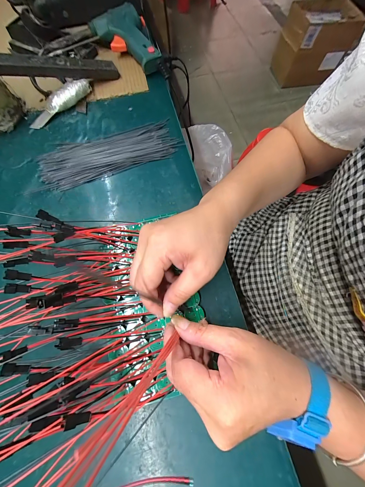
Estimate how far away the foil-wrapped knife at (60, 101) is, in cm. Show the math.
Edges: (29, 126), (90, 80)
Real size parallel to the image plane ~ 12.8 cm
Apparent size = sqrt((90 - 29)**2 + (126 - 80)**2) = 76 px
Focal length ~ 200 px
Distance from the camera = focal length * real size / apparent size = 200 * 12.8 / 76 = 33.7 cm
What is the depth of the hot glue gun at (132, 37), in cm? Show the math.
Edges: (108, 10), (146, 75)
Real size parallel to the image plane ~ 13.8 cm
Apparent size = sqrt((146 - 108)**2 + (75 - 10)**2) = 75 px
Distance from the camera = focal length * real size / apparent size = 200 * 13.8 / 75 = 36.8 cm
